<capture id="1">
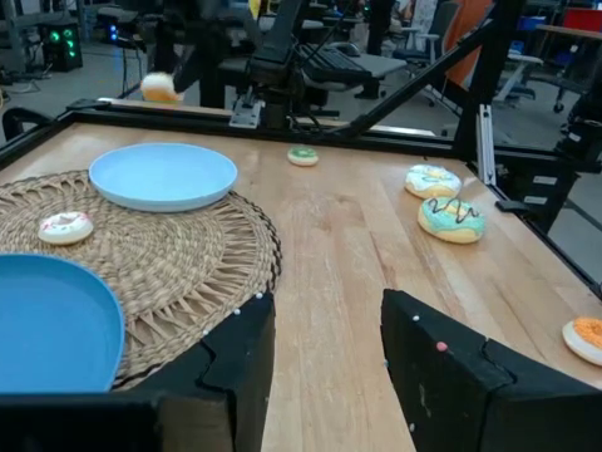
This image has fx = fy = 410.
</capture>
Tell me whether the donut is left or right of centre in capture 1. right
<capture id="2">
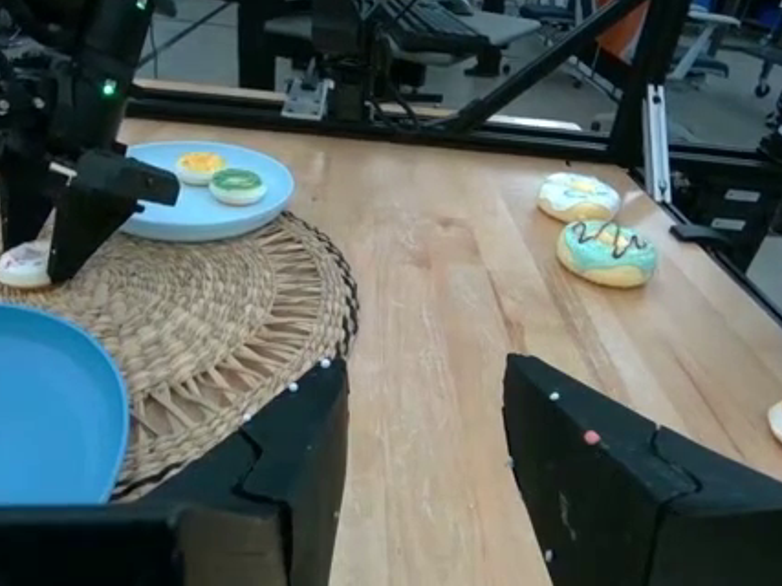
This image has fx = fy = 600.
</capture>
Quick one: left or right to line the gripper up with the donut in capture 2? left
